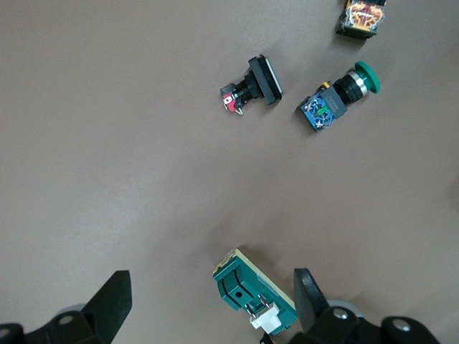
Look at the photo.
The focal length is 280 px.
The gap from the gripper tips to the switch near 254,294 is around 7.7 inches.
